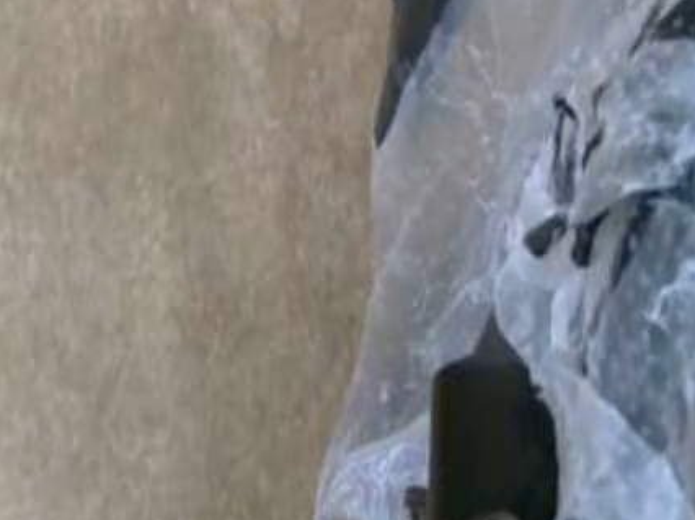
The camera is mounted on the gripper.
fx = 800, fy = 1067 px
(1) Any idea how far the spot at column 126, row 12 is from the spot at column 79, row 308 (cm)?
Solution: Approximately 14.4 cm.
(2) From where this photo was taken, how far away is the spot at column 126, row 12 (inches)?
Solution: It's 21.1 in away.
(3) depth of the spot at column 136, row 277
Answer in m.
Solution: Around 0.501 m.
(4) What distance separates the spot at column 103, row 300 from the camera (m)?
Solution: 0.505 m, roughly.
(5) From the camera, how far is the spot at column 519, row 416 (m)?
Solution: Close to 0.122 m.
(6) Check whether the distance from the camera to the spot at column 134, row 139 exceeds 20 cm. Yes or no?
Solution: Yes
